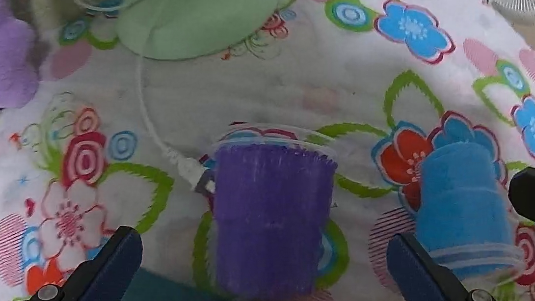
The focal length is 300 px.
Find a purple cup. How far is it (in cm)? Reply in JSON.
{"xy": [272, 218], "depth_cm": 13.3}
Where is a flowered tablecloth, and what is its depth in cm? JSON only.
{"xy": [309, 76], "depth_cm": 24.1}
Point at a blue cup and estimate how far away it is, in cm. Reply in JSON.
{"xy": [464, 213], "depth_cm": 12.7}
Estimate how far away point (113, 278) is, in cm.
8.5
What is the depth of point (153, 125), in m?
0.227
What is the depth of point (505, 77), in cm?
23.7
